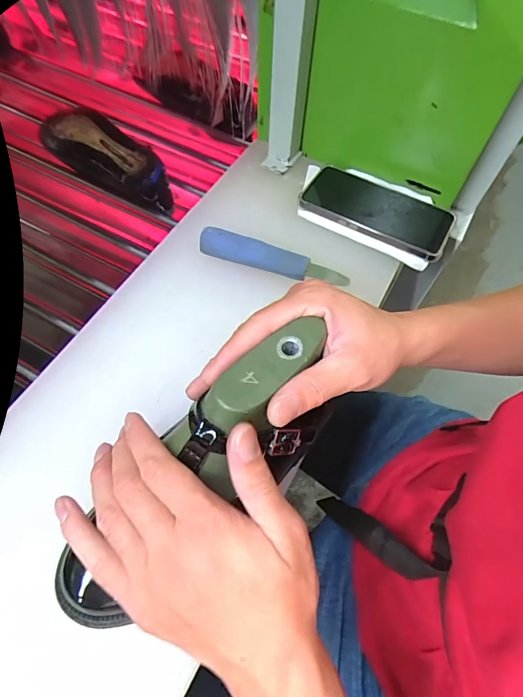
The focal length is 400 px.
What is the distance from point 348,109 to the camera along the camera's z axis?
478 millimetres

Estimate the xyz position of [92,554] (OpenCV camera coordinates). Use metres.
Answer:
(-0.100, 0.122, 0.238)

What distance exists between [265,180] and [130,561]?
422 mm

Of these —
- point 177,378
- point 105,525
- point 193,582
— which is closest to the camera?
point 193,582

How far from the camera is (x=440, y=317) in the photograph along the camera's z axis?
312 millimetres

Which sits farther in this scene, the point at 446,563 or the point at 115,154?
the point at 115,154

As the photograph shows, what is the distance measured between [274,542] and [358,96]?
473 millimetres

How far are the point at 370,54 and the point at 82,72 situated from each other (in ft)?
1.712

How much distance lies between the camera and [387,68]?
41.0 cm

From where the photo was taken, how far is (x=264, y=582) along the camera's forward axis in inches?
8.46

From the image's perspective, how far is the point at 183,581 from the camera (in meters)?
0.218

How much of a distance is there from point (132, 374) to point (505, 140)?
1.467 feet

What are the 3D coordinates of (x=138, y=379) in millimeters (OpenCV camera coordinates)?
(-119, 30, 388)

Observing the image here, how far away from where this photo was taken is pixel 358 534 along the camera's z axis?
0.374m

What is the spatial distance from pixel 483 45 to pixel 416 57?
0.188 feet

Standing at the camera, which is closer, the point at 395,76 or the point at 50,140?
the point at 395,76

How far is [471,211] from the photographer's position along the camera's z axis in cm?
49.9

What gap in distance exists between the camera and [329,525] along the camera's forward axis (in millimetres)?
480

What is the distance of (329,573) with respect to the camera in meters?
0.445

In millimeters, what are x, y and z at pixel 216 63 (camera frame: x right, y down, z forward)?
(-61, -386, 542)

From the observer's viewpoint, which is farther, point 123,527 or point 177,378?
point 177,378

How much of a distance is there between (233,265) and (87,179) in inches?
11.92

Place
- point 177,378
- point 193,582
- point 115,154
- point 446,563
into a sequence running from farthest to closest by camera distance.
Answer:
1. point 115,154
2. point 177,378
3. point 446,563
4. point 193,582
